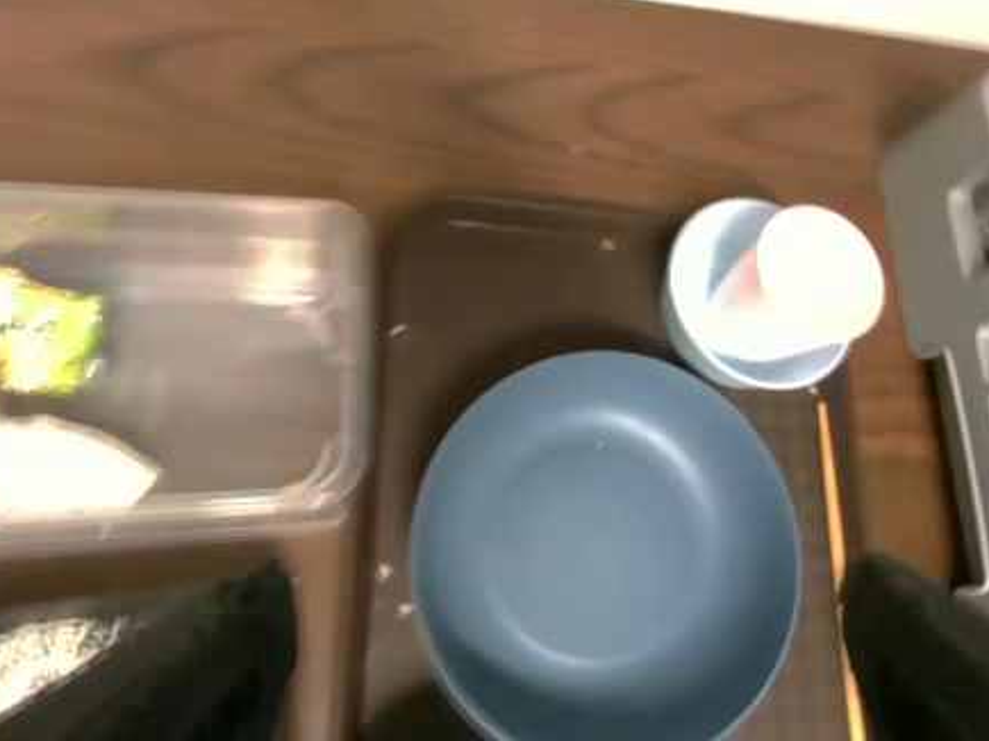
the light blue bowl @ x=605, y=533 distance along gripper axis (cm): 25
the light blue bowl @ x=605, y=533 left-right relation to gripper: right
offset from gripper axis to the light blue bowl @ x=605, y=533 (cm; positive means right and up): [2, -21]
